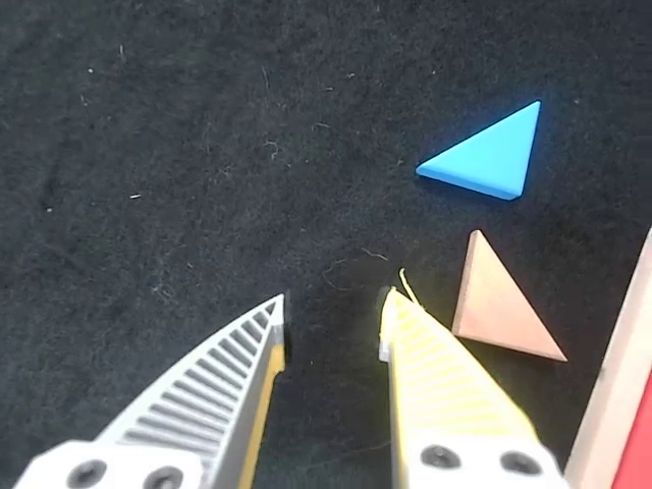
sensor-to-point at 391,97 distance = 162 mm.
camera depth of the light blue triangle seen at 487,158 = 153 mm.
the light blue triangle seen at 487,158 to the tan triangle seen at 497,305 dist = 48 mm.
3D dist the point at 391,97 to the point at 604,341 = 108 mm.
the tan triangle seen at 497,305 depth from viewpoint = 151 mm.
